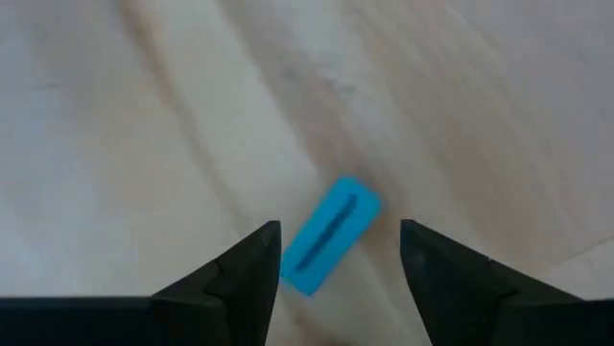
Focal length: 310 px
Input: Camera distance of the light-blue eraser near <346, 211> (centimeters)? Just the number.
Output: 13.2
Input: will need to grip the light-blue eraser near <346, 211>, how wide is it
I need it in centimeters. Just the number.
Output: 2.1
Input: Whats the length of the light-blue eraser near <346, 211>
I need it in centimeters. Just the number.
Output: 5.3
